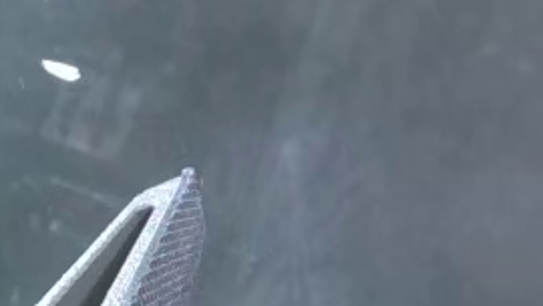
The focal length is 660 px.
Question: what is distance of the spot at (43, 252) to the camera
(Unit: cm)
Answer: It's about 39.6 centimeters away.

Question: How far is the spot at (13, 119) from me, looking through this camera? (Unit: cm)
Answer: It's roughly 42.0 centimeters from the lens.

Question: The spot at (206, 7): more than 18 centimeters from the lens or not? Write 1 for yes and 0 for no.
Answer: 1

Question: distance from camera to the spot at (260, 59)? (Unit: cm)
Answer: Around 39.9 centimeters.

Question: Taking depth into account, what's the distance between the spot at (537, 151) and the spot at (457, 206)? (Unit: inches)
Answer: Around 2.2 inches, point to point.

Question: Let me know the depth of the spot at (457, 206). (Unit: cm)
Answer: 35.3 centimeters or so.

